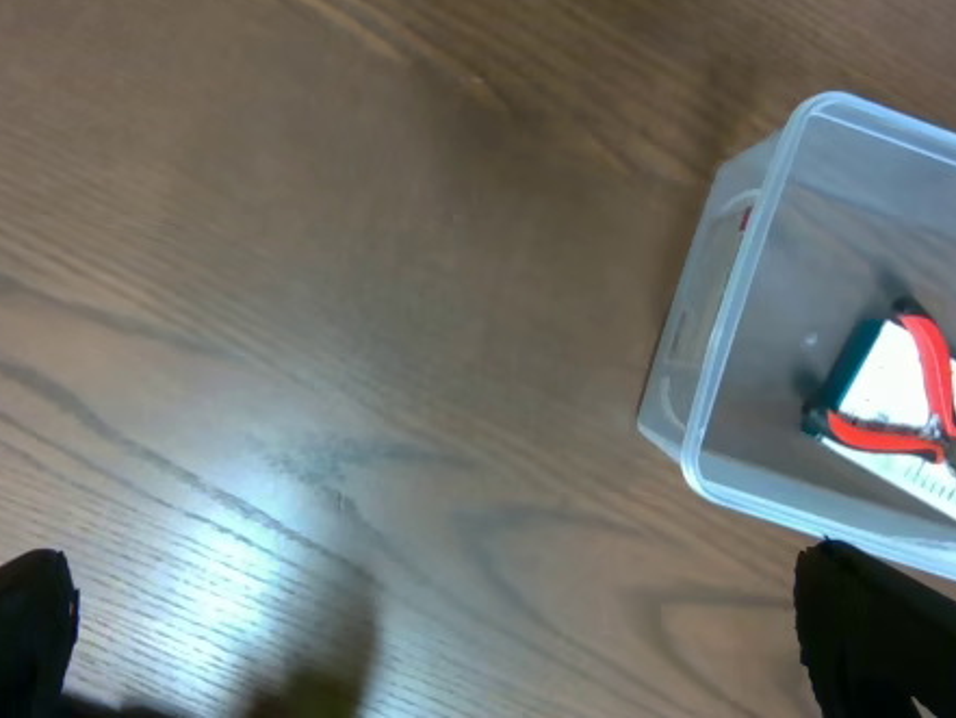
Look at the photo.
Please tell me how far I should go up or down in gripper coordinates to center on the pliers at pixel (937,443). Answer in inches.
5.9 inches down

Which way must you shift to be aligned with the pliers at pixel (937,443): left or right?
right

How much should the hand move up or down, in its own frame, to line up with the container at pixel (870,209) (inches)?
1.7 inches down

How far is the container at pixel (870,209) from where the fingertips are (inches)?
about 15.9 inches

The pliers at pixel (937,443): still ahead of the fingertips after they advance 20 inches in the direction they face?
no

